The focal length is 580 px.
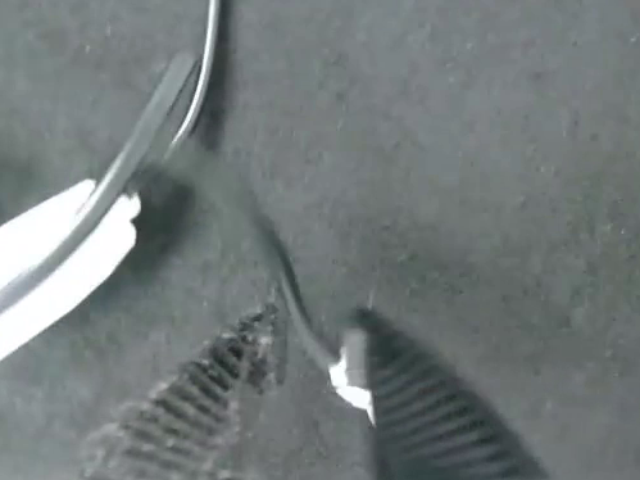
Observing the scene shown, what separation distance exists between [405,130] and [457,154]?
0.049 feet

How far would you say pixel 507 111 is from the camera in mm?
148

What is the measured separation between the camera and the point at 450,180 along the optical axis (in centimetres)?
15.1

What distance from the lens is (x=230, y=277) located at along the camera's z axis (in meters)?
0.154

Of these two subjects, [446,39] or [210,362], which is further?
[446,39]

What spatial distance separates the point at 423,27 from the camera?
0.463 ft

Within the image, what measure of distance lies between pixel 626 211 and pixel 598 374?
48mm

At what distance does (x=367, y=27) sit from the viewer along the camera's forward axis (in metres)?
0.140

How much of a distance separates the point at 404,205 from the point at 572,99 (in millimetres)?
50

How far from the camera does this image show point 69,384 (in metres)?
0.159

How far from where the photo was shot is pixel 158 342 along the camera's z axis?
157 mm

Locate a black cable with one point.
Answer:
(291,285)

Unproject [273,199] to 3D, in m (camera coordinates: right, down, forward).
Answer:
(-0.012, -0.010, 0.149)

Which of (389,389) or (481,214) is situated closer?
(389,389)

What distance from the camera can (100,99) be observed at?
0.140 metres

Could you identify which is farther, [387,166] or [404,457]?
[387,166]

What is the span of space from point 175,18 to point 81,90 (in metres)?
0.028

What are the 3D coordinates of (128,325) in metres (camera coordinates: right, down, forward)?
(-0.051, 0.023, 0.155)
